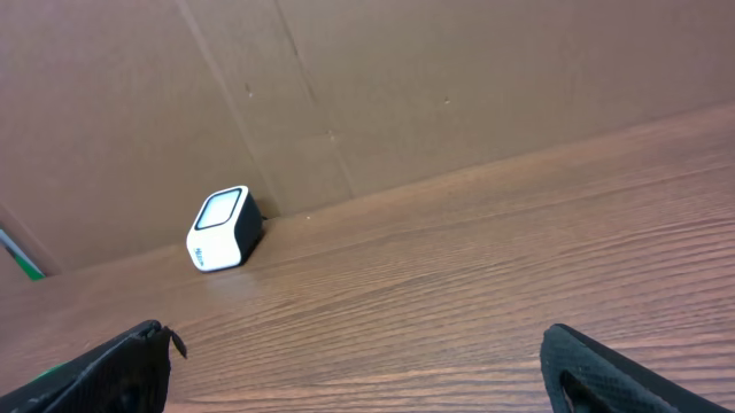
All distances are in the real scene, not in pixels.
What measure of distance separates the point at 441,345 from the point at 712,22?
544 millimetres

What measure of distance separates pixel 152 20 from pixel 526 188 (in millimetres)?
610

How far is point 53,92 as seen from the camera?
2.152ft

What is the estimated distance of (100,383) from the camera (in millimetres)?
71

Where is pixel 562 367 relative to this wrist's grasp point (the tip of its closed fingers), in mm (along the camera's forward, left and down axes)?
(-9, -46, 3)

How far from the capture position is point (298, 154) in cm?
64.3

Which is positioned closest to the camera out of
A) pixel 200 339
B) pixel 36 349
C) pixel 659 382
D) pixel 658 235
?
pixel 659 382

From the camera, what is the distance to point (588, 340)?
8.1 centimetres

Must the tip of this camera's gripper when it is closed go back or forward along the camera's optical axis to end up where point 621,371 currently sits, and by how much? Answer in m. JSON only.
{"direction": "back", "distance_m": 0.027}

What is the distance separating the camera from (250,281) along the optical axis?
20.71 inches

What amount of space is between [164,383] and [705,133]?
2.067 ft

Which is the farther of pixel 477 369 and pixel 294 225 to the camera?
pixel 294 225

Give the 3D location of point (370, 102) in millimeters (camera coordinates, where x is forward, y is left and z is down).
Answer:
(585, -10, -161)

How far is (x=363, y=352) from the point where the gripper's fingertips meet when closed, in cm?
26.5

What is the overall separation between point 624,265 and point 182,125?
666mm

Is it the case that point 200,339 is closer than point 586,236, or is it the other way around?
point 586,236

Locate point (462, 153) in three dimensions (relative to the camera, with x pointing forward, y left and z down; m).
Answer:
(0.602, -0.158, -0.084)

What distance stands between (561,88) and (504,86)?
0.261 ft

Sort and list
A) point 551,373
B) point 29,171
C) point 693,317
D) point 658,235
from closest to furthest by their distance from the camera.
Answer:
point 551,373, point 693,317, point 658,235, point 29,171

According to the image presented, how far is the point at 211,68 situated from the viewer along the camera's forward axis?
0.593m

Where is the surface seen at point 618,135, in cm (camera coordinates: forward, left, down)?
(54.0, -37.2, -10.1)

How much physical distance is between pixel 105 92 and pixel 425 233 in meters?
0.599

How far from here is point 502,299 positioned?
1.115 ft

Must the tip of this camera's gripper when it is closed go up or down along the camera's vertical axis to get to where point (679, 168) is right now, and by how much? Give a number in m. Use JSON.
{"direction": "up", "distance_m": 0.078}

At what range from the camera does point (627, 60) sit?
0.508m

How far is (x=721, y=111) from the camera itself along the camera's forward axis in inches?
19.78

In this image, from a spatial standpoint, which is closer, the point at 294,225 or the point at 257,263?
the point at 257,263
